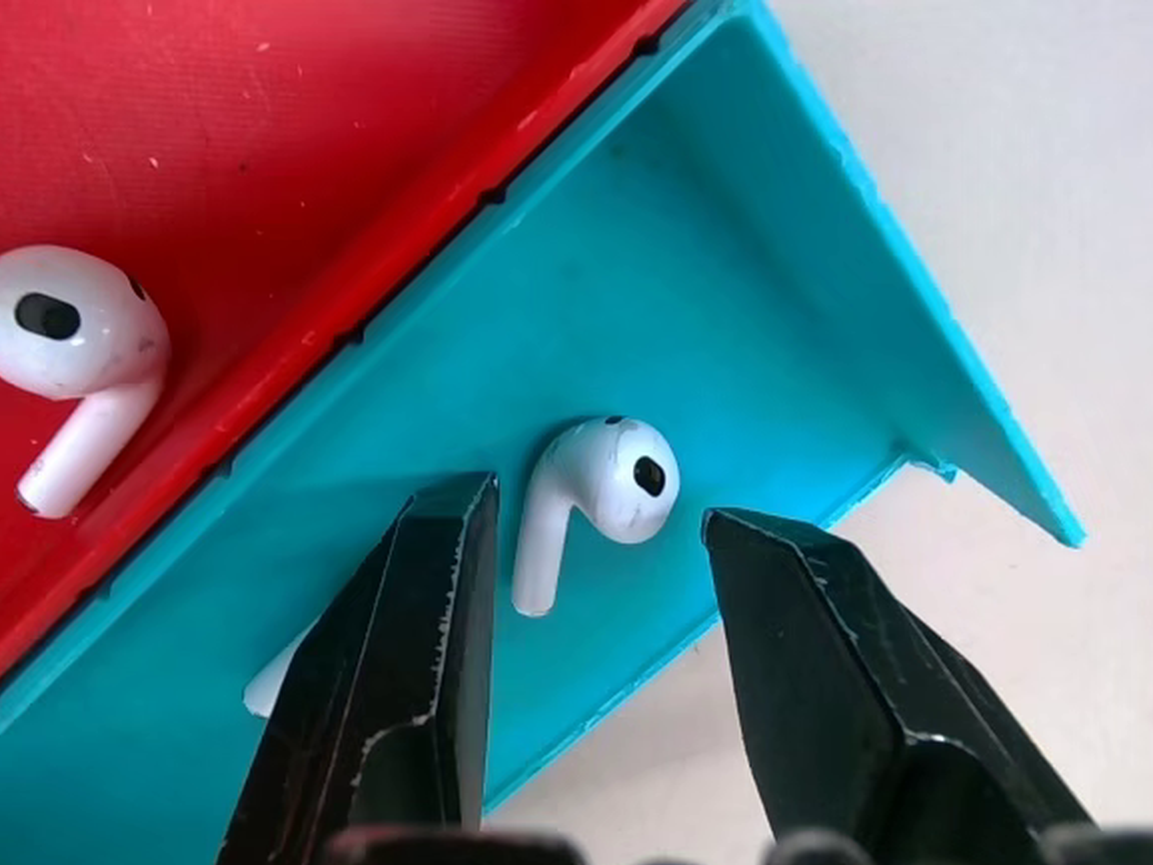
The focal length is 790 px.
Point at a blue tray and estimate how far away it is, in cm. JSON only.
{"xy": [698, 268], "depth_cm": 9.6}
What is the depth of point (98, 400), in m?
0.09
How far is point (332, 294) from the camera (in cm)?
7.0
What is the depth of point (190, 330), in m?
0.09
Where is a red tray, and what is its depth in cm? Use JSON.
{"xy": [266, 158], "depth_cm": 8.8}
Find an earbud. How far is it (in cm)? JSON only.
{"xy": [66, 328], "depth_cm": 7.8}
